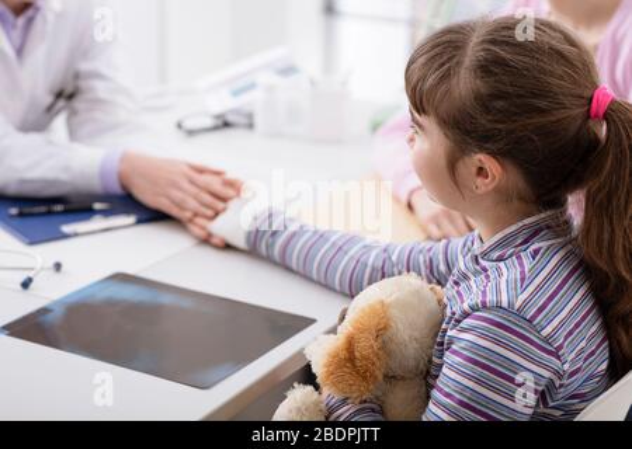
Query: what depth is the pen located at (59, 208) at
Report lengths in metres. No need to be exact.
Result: roughly 2.05 m
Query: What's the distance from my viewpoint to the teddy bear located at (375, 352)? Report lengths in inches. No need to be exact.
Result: roughly 61 in
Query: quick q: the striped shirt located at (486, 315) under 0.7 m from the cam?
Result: no
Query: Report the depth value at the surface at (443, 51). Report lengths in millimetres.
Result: roughly 1566 mm
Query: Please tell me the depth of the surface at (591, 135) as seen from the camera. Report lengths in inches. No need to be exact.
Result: roughly 60 in
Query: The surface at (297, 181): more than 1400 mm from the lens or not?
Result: yes
